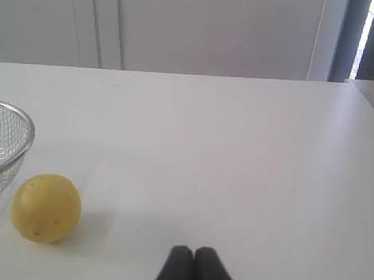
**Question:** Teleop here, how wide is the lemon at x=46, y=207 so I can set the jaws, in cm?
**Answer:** Roughly 5.8 cm.

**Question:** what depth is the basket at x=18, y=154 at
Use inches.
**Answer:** Approximately 15.0 in.

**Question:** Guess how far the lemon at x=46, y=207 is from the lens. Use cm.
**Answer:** Close to 32.0 cm.

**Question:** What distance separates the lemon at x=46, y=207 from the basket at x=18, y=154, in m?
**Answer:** Estimated: 0.091 m.

